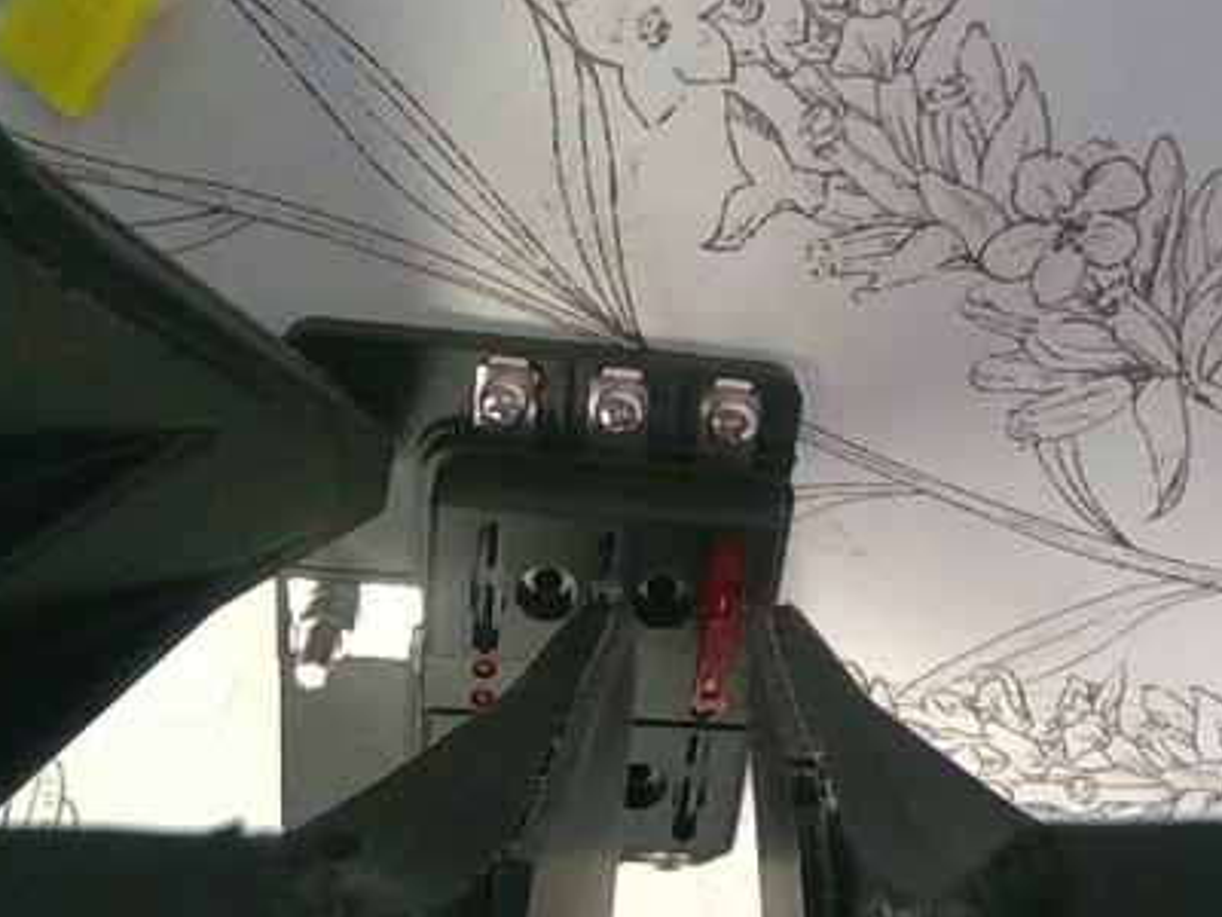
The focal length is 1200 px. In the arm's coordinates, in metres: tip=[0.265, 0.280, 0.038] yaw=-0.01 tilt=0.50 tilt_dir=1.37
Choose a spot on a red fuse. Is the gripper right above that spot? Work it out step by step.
Red fuse: pixel (719, 622)
Spot straight below the gripper: (655, 597)
Error right in the image ≈ 0.008 m
Error up in the image ≈ -0.003 m
Image right, in the arm's axes = (cos(yaw), sin(yaw)) = (cos(-0.01), sin(-0.01)) = (1.000, -0.010)
Image up, in the arm's axes = (-sin(yaw), cos(yaw)) = (0.010, 1.000)
Move = error right × image right + error up × image up = 0.008 × (1.000, -0.010) + (-0.003) × (0.010, 1.000) = (0.008, -0.003) m
Target = tip + move = (0.265, 0.280) + (0.008, -0.003) = (0.273, 0.277) m
Distance to move = √(0.008² + (-0.003)²) = 0.009 m
Lined up (within 0.02 m)? 0.009 < 0.02, so yes
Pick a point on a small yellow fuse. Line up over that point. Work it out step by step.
Small yellow fuse: pixel (80, 1)
Spot straight below the gripper: (655, 597)
Error right in the image ≈ -0.065 m
Error up in the image ≈ 0.073 m
Image right, in the arm's axes = (cos(yaw), sin(yaw)) = (cos(-0.01), sin(-0.01)) = (1.000, -0.010)
Image up, in the arm's axes = (-sin(yaw), cos(yaw)) = (0.010, 1.000)
Move = error right × image right + error up × image up = -0.065 × (1.000, -0.010) + 0.073 × (0.010, 1.000) = (-0.064, 0.074) m
Target = tip + move = (0.265, 0.280) + (-0.064, 0.074) = (0.201, 0.354) m
Distance to move = √((-0.064)² + 0.074²) = 0.098 m
Already lined up (within 0.02 m)? 0.098 ≥ 0.02, so no
